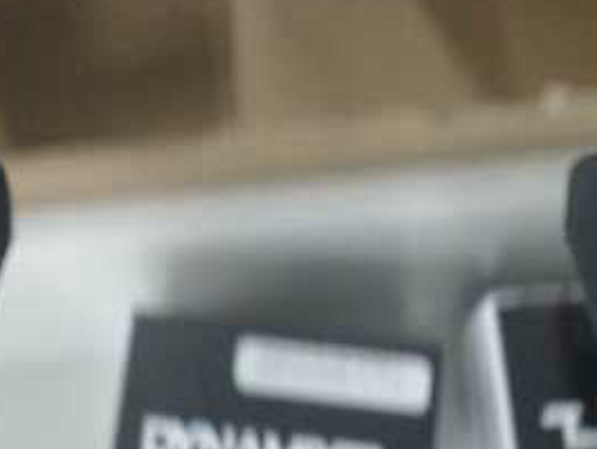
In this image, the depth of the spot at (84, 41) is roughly 32 cm.
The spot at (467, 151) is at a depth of 27 cm.
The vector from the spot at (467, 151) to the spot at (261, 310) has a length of 6 cm.
